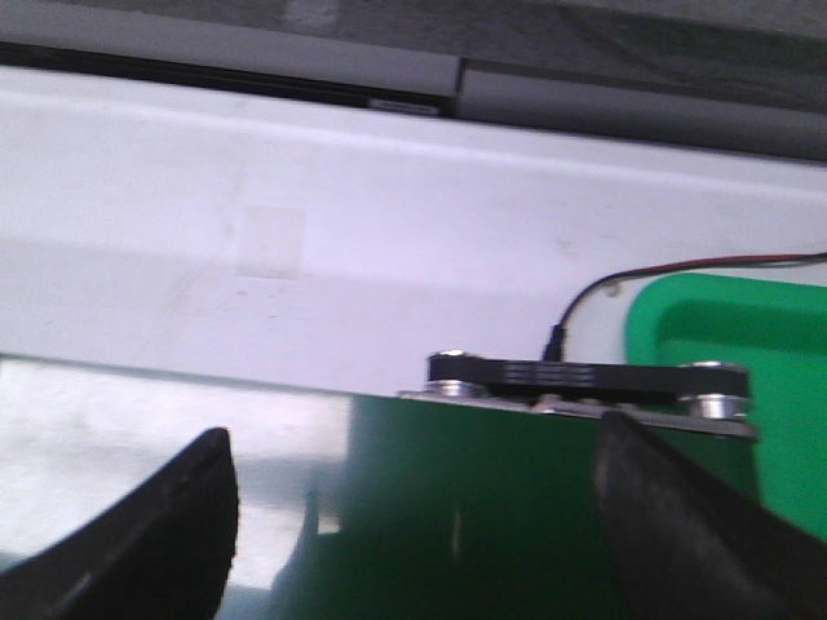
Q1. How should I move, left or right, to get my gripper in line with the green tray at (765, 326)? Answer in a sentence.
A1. Aligning the TCP with the green tray at (765, 326) requires a shift to the right.

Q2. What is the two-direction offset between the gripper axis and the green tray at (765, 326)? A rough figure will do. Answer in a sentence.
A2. The sideways and vertical offset from the gripper's axis to the green tray at (765, 326) is 6 in to the right and 2 in down.

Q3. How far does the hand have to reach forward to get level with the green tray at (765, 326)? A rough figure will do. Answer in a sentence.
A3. The green tray at (765, 326) lies ahead of the gripper tips, along the gripper axis, by 7 in.

